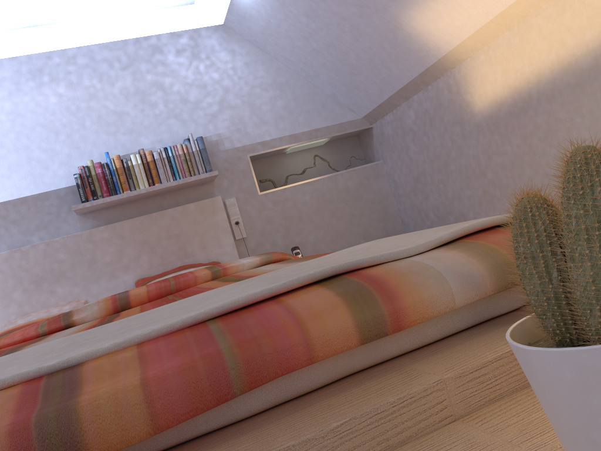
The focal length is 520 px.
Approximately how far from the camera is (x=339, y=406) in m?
0.64

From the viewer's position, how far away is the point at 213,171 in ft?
11.9

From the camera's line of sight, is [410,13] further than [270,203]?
No

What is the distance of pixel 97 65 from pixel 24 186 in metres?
0.93

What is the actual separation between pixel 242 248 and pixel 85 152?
1.21 meters

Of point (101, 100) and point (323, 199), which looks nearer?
point (101, 100)

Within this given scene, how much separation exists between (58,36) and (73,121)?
580mm

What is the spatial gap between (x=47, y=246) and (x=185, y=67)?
1.52m

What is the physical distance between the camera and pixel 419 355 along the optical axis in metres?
0.75

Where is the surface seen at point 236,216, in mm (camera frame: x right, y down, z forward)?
(-448, -63, 3628)

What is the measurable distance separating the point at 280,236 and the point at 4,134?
189cm

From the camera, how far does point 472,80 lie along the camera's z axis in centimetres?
285

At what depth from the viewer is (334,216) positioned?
12.7 ft

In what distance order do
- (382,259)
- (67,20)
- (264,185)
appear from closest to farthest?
(382,259) → (67,20) → (264,185)

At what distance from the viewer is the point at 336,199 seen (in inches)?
153

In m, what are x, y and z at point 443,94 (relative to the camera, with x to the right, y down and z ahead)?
(0.86, -0.79, 3.12)

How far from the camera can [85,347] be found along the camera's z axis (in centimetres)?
76

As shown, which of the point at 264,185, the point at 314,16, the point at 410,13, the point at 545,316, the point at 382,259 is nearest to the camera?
the point at 545,316

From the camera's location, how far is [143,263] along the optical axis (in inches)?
132

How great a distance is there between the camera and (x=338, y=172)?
391 cm

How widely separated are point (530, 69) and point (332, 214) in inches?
69.4

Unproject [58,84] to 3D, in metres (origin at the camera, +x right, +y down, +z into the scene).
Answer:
(-1.58, -0.92, 3.41)

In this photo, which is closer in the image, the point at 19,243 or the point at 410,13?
the point at 410,13
